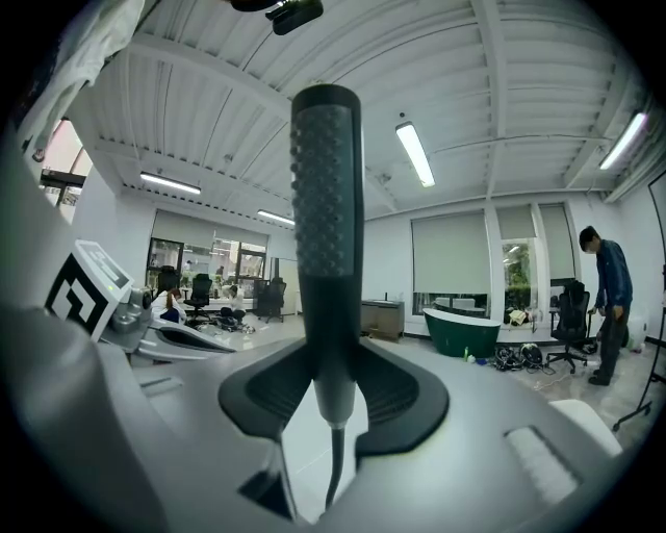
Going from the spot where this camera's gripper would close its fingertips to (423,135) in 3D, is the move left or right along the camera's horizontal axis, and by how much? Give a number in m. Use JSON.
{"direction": "right", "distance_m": 1.027}

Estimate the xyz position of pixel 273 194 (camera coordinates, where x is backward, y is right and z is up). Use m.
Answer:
(-2.970, -1.319, 1.422)

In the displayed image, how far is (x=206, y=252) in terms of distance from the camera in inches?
144.17

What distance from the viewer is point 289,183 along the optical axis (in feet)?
8.612

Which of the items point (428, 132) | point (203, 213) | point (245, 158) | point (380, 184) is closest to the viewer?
point (428, 132)

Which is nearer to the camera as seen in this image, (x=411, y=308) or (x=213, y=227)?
(x=411, y=308)

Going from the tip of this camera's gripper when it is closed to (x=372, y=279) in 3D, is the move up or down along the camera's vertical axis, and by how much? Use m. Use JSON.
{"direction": "down", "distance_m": 0.329}

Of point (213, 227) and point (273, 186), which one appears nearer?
point (273, 186)

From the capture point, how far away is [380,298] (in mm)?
3390

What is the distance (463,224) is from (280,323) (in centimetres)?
452.9

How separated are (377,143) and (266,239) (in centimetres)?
441.2

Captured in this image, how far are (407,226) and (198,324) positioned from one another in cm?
476.9

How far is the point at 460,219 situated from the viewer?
2.567m

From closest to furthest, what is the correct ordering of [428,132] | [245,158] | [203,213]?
[428,132] < [245,158] < [203,213]

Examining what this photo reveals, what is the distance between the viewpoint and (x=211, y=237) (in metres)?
3.759

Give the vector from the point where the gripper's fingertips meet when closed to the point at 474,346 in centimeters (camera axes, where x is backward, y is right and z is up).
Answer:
(-152.2, 191.6, -110.9)

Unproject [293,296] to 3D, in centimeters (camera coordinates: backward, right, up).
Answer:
(-475.9, -134.4, -103.7)

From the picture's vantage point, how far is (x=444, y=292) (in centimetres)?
267.5

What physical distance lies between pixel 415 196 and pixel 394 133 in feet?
5.318

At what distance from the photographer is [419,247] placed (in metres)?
3.055

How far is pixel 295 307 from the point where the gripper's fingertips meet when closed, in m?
5.012

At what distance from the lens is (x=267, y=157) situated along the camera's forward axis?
1.931 m

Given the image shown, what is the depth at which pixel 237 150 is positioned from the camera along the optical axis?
67.47 inches

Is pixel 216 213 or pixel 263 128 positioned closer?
pixel 263 128

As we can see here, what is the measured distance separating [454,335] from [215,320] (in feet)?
14.462

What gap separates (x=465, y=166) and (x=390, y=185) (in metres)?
1.274

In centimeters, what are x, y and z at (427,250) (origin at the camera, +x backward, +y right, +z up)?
(-295.2, 183.6, 25.7)
